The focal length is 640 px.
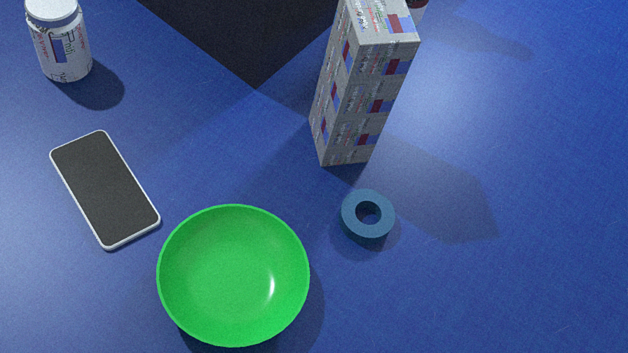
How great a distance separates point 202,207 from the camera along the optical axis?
0.734 metres

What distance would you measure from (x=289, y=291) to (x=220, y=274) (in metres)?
0.078

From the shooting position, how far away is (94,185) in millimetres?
718

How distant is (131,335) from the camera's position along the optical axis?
2.128ft

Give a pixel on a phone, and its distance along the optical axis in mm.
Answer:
[104,189], 718 mm

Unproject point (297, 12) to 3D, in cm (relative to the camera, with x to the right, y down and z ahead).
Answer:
(-2.0, -20.2, 78.7)

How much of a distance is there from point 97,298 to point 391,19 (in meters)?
0.414

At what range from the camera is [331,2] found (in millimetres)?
859

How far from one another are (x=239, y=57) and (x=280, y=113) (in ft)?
0.286

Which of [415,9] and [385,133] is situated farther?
[415,9]

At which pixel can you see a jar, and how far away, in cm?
(59, 38), 72.1 cm

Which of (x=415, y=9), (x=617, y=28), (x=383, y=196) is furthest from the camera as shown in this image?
(x=617, y=28)

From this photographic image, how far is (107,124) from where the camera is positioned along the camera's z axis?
77.1cm

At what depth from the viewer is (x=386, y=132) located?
2.729ft

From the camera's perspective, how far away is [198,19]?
0.809m

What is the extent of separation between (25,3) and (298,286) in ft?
1.419

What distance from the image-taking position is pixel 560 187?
831mm

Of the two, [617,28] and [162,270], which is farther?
[617,28]

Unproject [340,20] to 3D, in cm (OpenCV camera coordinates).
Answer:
(2.7, -15.9, 64.8)

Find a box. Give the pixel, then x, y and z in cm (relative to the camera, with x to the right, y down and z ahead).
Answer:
(361,78), at (4.8, -10.0, 64.5)
